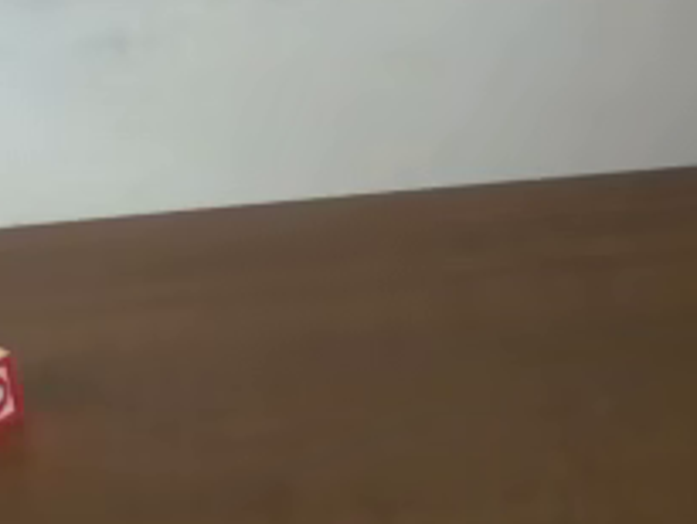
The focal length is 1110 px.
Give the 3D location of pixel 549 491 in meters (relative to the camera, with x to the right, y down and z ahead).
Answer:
(0.069, 0.081, 0.393)

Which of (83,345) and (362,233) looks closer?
(83,345)

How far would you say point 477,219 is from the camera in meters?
0.602

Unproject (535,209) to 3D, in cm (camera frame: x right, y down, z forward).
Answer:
(9.8, -2.7, 61.3)

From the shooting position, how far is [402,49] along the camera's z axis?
2.000ft

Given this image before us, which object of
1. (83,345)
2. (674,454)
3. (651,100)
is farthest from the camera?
(651,100)

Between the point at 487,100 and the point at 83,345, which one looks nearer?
the point at 83,345

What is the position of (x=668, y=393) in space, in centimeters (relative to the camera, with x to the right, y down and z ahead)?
(12.3, 5.2, 44.7)

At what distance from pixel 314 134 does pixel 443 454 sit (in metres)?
0.259

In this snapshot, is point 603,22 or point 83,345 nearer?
point 83,345

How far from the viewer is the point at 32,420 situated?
1.459 feet

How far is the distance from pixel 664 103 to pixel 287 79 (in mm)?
208

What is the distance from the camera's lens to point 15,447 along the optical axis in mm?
427

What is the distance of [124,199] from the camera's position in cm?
63.0

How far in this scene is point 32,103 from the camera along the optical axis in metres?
0.600

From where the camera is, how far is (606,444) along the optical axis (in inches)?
16.43

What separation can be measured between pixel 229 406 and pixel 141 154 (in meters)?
0.219

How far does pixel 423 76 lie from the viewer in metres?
0.618

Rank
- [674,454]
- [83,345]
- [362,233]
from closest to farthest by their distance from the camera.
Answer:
[674,454], [83,345], [362,233]

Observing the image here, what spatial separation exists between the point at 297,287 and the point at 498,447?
159 millimetres

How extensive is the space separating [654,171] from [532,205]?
0.269 feet

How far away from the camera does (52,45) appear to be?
0.588 m

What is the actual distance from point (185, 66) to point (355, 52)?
0.092 m
